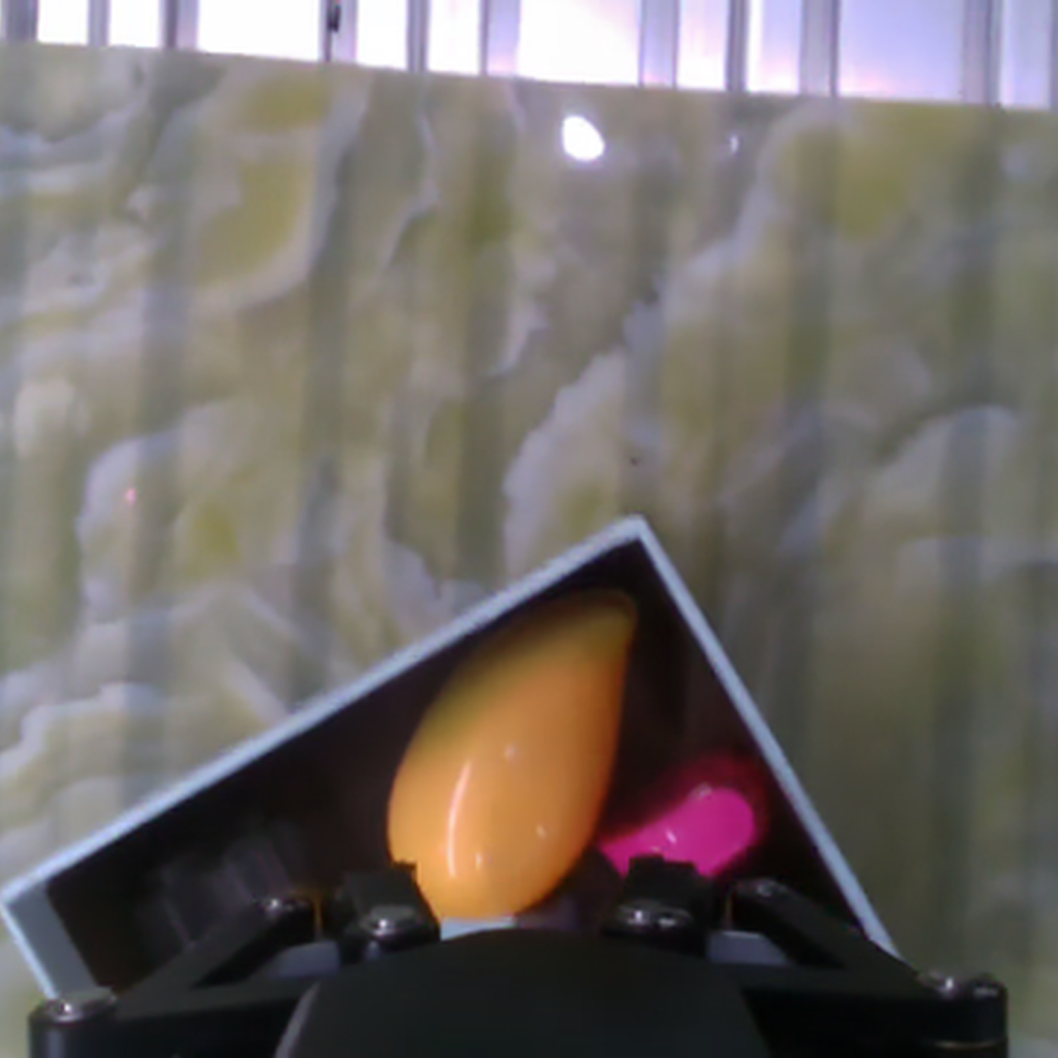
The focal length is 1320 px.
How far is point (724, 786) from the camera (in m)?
0.288
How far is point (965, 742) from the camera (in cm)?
32.2
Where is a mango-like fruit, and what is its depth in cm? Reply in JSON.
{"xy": [506, 774], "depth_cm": 28.9}
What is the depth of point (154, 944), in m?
0.305
